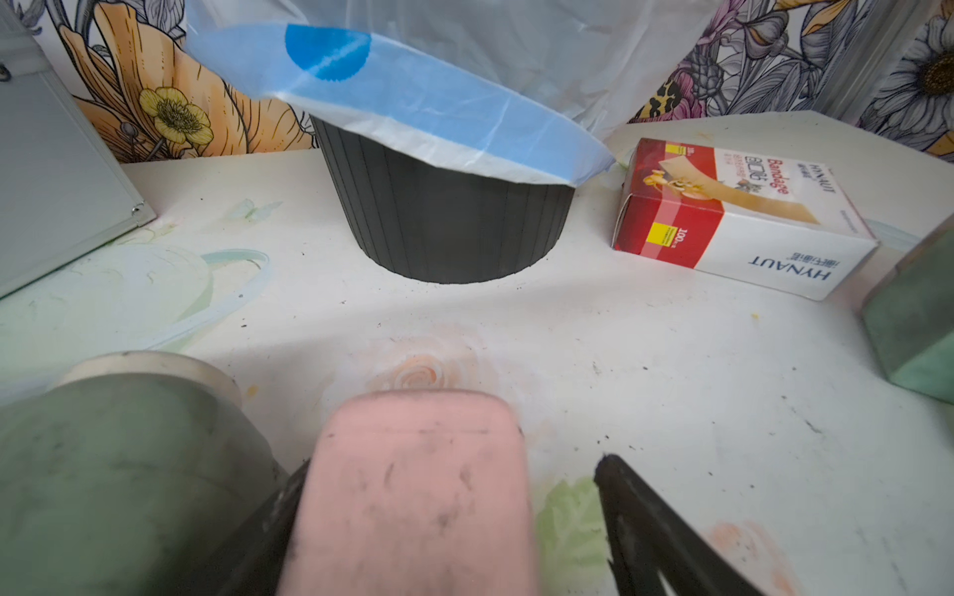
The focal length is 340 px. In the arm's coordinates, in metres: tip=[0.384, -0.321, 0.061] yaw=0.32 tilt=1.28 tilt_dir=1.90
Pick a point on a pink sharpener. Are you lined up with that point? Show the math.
Pink sharpener: pixel (413, 490)
Where the gripper would land if lowered straight down: (467, 477)
Error right in the image ≈ -0.011 m
Error up in the image ≈ -0.010 m
Image right, in the arm's axes = (cos(yaw), sin(yaw)) = (cos(0.32), sin(0.32)) = (0.949, 0.315)
Image up, in the arm's axes = (-sin(yaw), cos(yaw)) = (-0.315, 0.949)
Move = error right × image right + error up × image up = -0.011 × (0.949, 0.315) + (-0.010) × (-0.315, 0.949) = (-0.007, -0.013) m
New position = tip + move = (0.384, -0.321) + (-0.007, -0.013) = (0.377, -0.334) m
Distance to move = √((-0.007)² + (-0.013)²) = 0.015 m
Lined up (within 0.02 m)? 0.015 < 0.02, so yes
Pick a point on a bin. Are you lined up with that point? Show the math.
Bin: pixel (448, 222)
Where the gripper would land if lowered straight down: (467, 477)
Error right in the image ≈ -0.010 m
Error up in the image ≈ 0.132 m
Image right, in the arm's axes = (cos(yaw), sin(yaw)) = (cos(0.32), sin(0.32)) = (0.949, 0.315)
Image up, in the arm's axes = (-sin(yaw), cos(yaw)) = (-0.315, 0.949)
Move = error right × image right + error up × image up = -0.010 × (0.949, 0.315) + 0.132 × (-0.315, 0.949) = (-0.051, 0.122) m
New position = tip + move = (0.384, -0.321) + (-0.051, 0.122) = (0.333, -0.199) m
Distance to move = √((-0.051)² + 0.122²) = 0.132 m
Lined up (within 0.02 m)? 0.132 ≥ 0.02, so no
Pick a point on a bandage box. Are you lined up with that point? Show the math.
Bandage box: pixel (744, 217)
Where the gripper would land if lowered straight down: (467, 477)
Error right in the image ≈ 0.172 m
Error up in the image ≈ 0.144 m
Image right, in the arm's axes = (cos(yaw), sin(yaw)) = (cos(0.32), sin(0.32)) = (0.949, 0.315)
Image up, in the arm's axes = (-sin(yaw), cos(yaw)) = (-0.315, 0.949)
Move = error right × image right + error up × image up = 0.172 × (0.949, 0.315) + 0.144 × (-0.315, 0.949) = (0.118, 0.191) m
New position = tip + move = (0.384, -0.321) + (0.118, 0.191) = (0.502, -0.130) m
Distance to move = √(0.118² + 0.191²) = 0.225 m
Lined up (within 0.02 m)? 0.225 ≥ 0.02, so no
